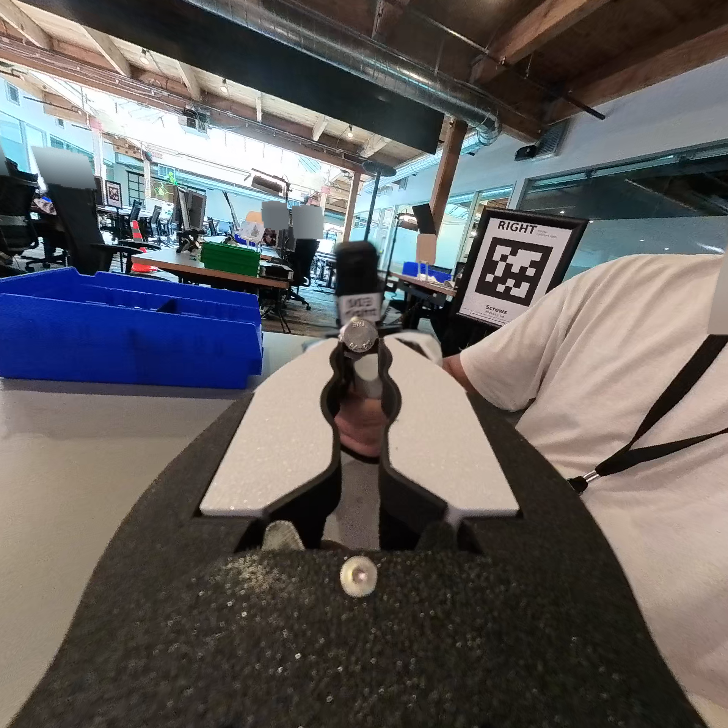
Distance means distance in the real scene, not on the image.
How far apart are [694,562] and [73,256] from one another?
2.481 metres

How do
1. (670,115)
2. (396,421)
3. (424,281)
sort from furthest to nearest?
1. (670,115)
2. (424,281)
3. (396,421)

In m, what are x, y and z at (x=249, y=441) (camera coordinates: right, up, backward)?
(-0.029, -0.020, -0.078)

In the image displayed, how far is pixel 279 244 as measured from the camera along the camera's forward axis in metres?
3.316

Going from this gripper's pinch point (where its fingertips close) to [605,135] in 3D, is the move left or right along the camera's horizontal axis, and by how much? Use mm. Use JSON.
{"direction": "right", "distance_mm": 2606}

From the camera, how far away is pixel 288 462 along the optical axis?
0.238 feet

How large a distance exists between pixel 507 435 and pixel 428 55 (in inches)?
186.97

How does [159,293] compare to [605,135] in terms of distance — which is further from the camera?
[605,135]

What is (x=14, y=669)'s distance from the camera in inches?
5.68

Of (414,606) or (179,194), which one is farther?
(179,194)

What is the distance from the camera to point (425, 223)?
2.426m

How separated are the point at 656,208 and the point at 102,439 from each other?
475.7cm

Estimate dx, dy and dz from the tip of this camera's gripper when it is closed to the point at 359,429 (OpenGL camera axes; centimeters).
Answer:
(-0.3, -6.8, -12.9)

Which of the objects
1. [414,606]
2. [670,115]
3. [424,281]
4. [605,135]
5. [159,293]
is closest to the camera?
[414,606]

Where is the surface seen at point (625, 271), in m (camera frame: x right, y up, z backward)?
(0.336, 0.119, -0.392)

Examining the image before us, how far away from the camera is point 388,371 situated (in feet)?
0.342

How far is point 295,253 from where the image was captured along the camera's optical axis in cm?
372.1

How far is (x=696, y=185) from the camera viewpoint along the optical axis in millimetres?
3056

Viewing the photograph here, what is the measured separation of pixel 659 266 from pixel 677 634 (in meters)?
0.376

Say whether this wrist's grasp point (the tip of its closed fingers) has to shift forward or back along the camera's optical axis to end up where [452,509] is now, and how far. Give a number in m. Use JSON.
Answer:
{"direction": "back", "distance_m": 0.081}

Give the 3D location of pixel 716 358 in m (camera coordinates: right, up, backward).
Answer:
(0.345, 0.005, -0.299)

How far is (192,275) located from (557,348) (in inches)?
68.69

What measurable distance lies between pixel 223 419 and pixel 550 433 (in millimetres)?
453

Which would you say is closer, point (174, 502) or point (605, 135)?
point (174, 502)

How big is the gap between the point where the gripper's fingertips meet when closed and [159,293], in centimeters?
54.1

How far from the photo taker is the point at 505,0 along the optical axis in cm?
277.4

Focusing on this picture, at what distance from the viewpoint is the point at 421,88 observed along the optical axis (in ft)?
10.532
